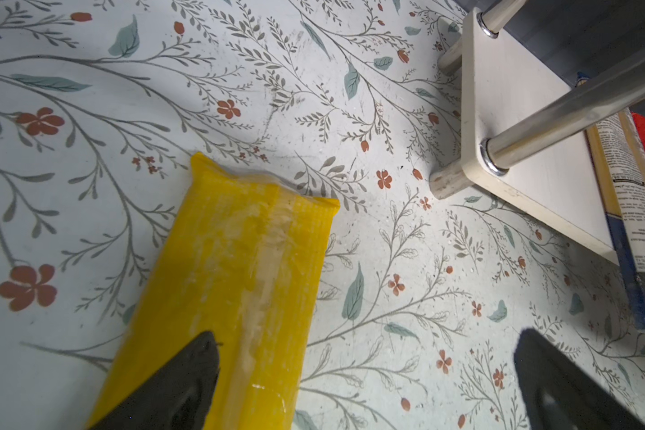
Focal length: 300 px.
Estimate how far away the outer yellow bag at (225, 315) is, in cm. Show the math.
Real size ≈ 7.9 cm
Endpoints: (145, 289), (306, 341)
Size in the image = √((306 − 145)² + (341 − 289)²) = 169 px
Depth = focal length × real size / size in the image = 300 × 7.9 / 169 = 14.0 cm
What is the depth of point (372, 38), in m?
0.318
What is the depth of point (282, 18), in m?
0.263
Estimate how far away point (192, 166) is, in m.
0.173
